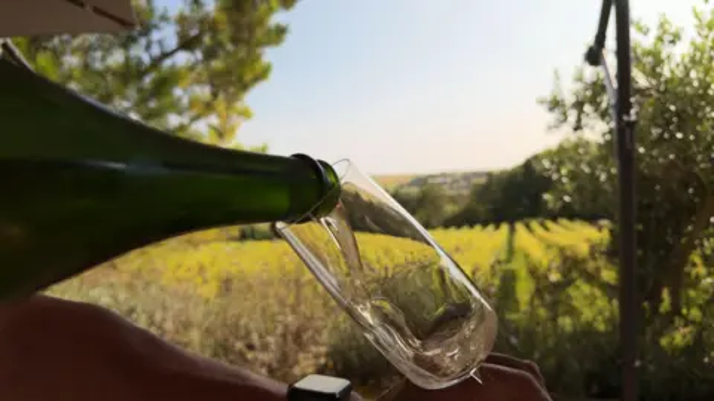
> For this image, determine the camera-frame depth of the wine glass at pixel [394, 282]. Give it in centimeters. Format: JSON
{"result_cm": 62.2}
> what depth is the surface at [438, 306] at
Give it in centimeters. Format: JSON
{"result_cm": 61.7}
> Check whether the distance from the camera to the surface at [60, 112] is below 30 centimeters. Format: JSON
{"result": false}
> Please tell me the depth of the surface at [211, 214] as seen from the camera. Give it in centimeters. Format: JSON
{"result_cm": 58.4}
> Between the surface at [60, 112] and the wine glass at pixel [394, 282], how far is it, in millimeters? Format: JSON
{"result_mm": 180}
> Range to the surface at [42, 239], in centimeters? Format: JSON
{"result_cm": 54.4}
